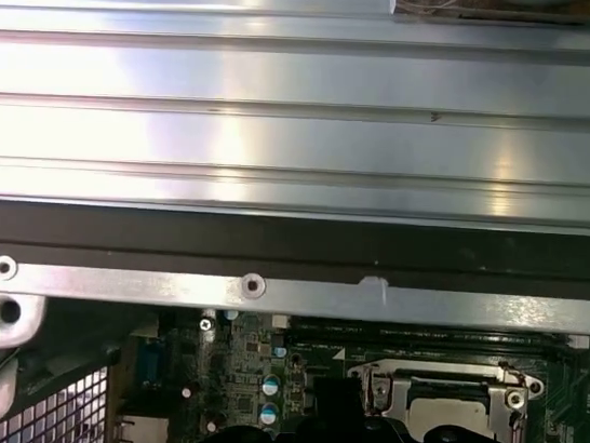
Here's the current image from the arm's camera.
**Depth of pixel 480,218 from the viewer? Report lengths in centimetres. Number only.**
25.3

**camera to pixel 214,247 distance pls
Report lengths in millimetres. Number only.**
82

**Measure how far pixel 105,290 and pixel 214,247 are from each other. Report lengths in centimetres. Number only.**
2.3

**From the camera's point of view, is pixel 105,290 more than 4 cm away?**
yep

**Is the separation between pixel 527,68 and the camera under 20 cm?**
nope

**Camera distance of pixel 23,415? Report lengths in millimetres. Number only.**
143

